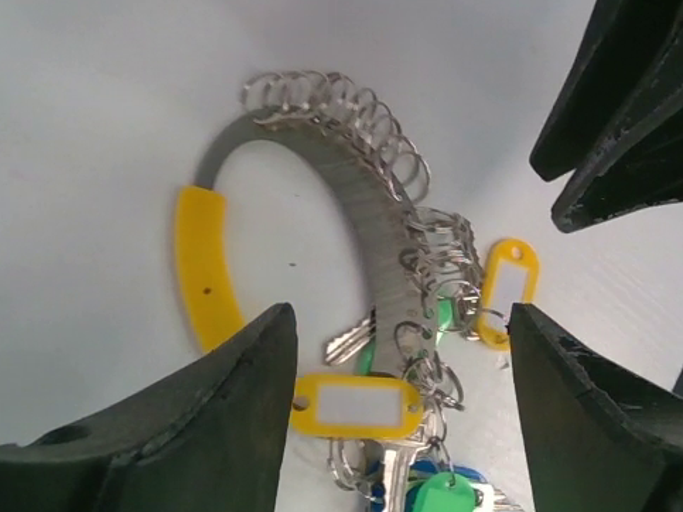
The sideways correction needed to align the end effector with the yellow tag at x=366, y=408 is 1.3 centimeters to the left.
In the pointing direction, the distance still to close between the jaws and the yellow tag at x=366, y=408 is 1.0 centimeters.
